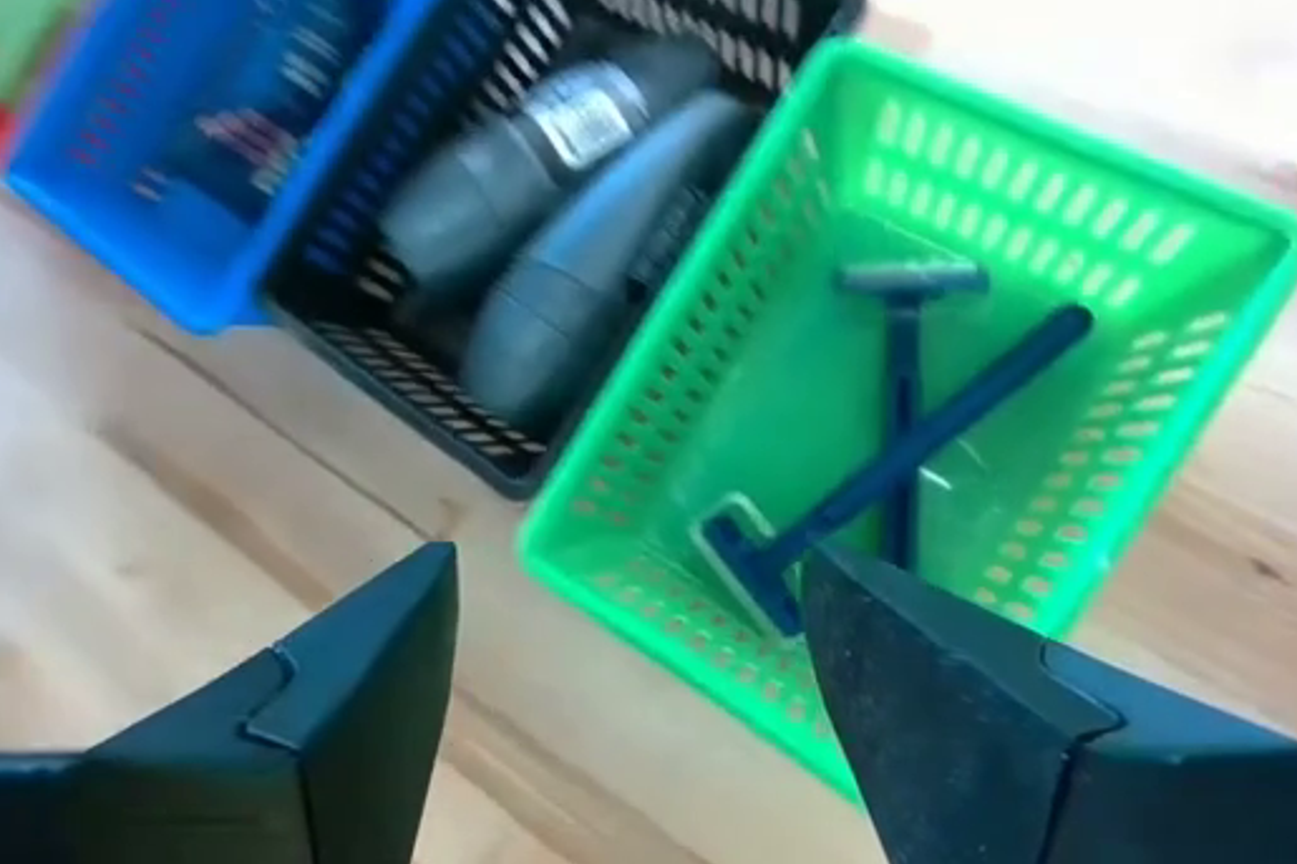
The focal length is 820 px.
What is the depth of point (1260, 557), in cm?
20.8
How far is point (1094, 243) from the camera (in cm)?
20.1
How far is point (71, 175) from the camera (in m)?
0.290
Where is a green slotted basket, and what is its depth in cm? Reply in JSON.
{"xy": [902, 170], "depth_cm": 22.1}
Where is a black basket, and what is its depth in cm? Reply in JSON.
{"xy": [482, 56], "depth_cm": 25.8}
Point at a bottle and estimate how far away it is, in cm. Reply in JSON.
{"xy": [550, 328], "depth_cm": 22.4}
